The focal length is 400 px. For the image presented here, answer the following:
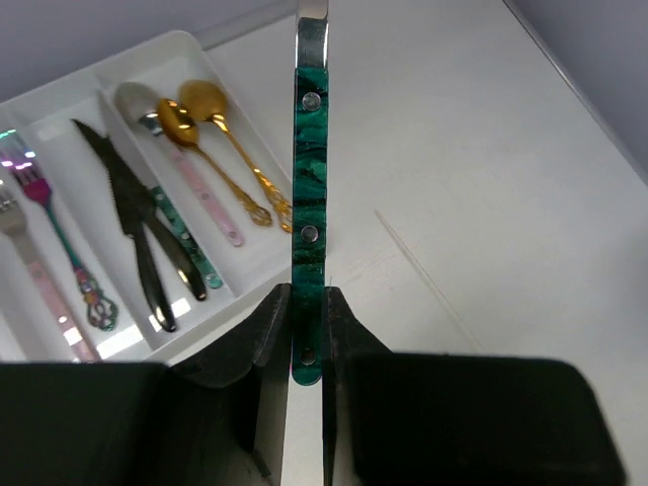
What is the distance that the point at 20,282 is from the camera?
0.346 meters

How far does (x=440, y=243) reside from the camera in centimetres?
41.9

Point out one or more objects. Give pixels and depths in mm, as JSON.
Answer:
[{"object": "teal-handled fork", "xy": [308, 182], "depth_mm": 128}, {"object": "tray", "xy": [172, 47], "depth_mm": 396}]

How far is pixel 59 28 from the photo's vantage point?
1.116ft

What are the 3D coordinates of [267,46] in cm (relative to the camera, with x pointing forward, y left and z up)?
(44.2, 5.9, 22.9)

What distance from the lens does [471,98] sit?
464mm

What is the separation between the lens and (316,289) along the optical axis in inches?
5.07

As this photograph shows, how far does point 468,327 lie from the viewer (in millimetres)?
403

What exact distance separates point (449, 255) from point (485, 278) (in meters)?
0.046

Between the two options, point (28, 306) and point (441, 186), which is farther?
point (441, 186)

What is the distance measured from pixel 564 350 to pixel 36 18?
581mm

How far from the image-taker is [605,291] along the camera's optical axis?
43.5 cm

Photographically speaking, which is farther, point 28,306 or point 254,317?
point 28,306

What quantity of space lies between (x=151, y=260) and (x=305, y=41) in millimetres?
292

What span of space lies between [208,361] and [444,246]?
1.235ft

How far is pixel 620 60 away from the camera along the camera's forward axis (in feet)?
1.554

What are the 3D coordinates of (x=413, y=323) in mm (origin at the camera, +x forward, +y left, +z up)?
(396, -94, -74)

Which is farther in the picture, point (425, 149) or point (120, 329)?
point (425, 149)
